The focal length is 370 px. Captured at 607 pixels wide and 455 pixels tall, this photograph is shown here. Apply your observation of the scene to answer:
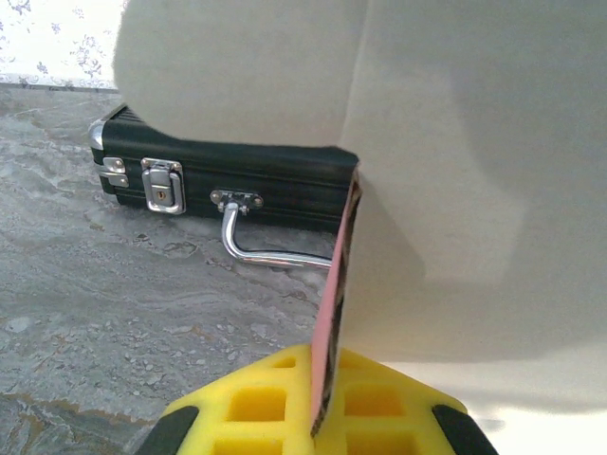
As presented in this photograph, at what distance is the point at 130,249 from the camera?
245mm

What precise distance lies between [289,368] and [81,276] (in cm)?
19.8

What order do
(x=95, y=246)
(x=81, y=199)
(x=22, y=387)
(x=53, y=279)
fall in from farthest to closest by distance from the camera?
(x=81, y=199) > (x=95, y=246) > (x=53, y=279) > (x=22, y=387)

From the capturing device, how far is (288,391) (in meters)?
0.069

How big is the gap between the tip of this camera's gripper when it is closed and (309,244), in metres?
0.175

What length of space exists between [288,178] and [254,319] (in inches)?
3.58

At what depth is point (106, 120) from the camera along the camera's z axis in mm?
240

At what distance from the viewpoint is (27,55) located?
1.446 feet

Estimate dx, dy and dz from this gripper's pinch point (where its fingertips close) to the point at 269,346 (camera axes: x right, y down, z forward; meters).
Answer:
(-0.022, 0.028, 0.106)

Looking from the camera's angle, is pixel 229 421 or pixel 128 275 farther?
pixel 128 275

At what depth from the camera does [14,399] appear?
0.542 ft

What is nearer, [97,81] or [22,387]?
[22,387]

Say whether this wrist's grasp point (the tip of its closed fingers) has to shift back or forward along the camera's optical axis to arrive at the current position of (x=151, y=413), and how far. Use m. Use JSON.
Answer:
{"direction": "forward", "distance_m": 0.073}

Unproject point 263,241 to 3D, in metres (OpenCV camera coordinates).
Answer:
(-0.032, 0.009, 0.264)

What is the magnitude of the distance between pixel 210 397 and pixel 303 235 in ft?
0.683

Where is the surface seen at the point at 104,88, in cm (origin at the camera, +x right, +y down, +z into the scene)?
(-25.5, -17.5, 46.3)

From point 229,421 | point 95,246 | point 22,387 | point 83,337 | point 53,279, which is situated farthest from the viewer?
point 95,246

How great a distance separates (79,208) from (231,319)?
0.157 metres

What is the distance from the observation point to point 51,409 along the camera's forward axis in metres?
0.163

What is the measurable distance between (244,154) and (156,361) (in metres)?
0.130

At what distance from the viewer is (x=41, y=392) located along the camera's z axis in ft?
0.552

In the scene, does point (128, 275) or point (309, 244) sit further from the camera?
point (309, 244)

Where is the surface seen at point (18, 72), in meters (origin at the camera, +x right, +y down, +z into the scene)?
(-0.354, -0.190, 0.450)

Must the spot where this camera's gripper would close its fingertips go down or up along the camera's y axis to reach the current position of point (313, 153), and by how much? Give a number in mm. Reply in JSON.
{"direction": "up", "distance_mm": 83}

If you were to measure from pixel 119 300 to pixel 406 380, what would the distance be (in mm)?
190

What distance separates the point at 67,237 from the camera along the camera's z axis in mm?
248

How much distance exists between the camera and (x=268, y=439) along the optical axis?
0.190 feet
